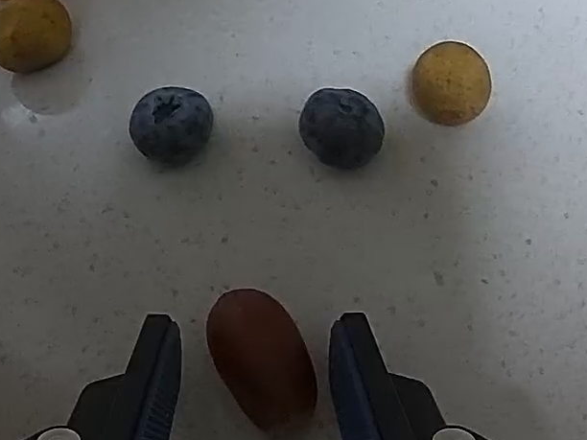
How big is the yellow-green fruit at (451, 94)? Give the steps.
True size ≈ 2.3 cm
Endpoints: (451, 41), (451, 125)
Size in pixels = 125 - 41 = 84 px
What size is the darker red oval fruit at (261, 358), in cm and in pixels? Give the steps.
True size ≈ 3.2 cm
Endpoints: (228, 291), (295, 425)
Size in pixels = sqrt((295 - 228)^2 + (425 - 291)^2) = 150 px
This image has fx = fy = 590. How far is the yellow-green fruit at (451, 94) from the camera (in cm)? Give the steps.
Depth = focal length * true size / size in pixels = 590 * 2.3 / 84 = 16.2 cm
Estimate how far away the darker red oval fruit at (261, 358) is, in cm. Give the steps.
Depth = focal length * true size / size in pixels = 590 * 3.2 / 150 = 12.6 cm
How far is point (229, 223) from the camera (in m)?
0.149
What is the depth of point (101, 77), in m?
0.182
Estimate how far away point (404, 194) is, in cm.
14.8
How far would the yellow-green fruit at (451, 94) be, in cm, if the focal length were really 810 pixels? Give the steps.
Depth = focal length * true size / size in pixels = 810 * 2.3 / 84 = 22.2 cm
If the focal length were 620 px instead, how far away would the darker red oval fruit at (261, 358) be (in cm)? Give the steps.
Depth = focal length * true size / size in pixels = 620 * 3.2 / 150 = 13.2 cm
